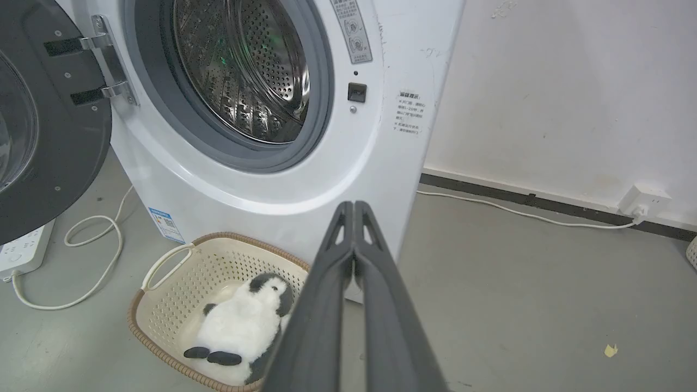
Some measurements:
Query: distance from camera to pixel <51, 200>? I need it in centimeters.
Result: 44.9cm
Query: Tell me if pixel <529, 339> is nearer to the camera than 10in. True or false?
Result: False
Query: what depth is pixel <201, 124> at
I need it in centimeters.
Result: 51.9cm
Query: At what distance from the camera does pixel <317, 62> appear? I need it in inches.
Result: 13.5in
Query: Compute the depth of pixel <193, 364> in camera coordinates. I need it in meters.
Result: 0.446m
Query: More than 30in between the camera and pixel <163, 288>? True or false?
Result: False
